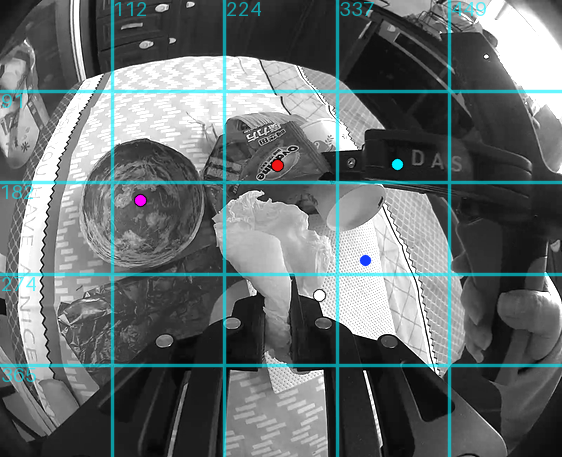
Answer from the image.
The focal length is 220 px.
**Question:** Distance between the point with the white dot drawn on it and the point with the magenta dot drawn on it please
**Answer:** about 17.3 cm

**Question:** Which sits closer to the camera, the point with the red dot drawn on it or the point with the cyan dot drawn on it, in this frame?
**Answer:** the point with the cyan dot drawn on it

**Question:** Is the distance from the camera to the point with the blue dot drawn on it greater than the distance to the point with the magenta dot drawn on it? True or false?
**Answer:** true

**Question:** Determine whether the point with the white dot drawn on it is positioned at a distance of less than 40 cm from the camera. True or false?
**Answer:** true

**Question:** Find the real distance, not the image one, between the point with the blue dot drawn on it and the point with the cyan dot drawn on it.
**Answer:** about 14.4 cm

